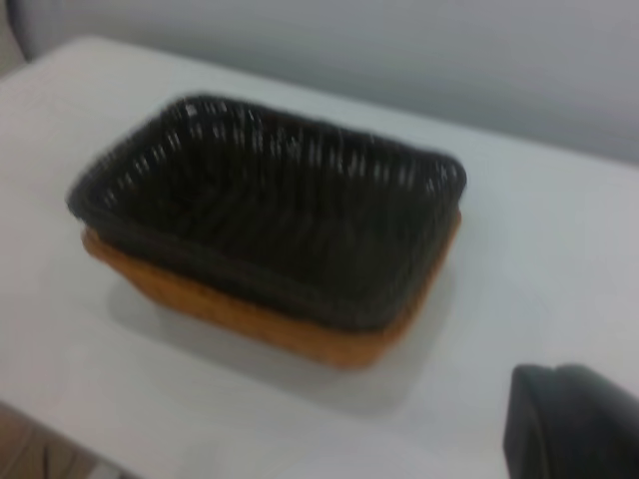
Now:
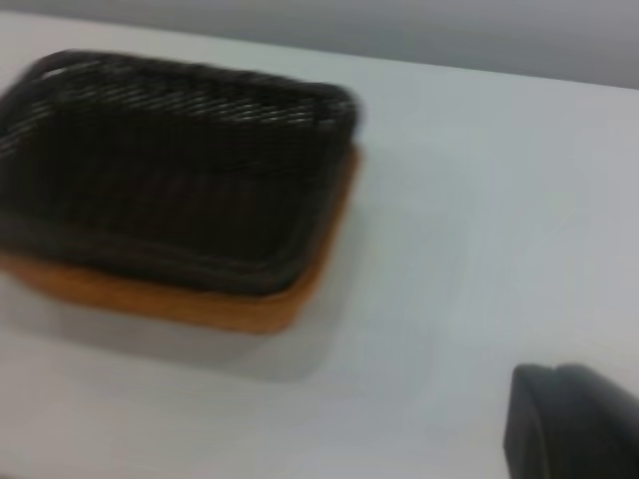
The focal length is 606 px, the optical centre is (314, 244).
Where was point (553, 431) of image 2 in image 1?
on the gripper
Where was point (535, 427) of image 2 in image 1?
on the gripper
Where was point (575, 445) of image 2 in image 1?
on the gripper
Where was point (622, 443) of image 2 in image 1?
on the gripper
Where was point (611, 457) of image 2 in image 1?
on the gripper
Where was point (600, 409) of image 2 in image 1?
on the gripper
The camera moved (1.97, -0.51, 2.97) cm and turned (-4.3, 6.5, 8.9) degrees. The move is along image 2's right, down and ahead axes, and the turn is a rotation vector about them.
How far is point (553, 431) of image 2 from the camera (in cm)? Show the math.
In image 1: it moves with the camera, so can't triangulate
Depth ~ 9.9 cm
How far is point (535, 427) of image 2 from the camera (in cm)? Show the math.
In image 1: it moves with the camera, so can't triangulate
Depth ~ 10.8 cm
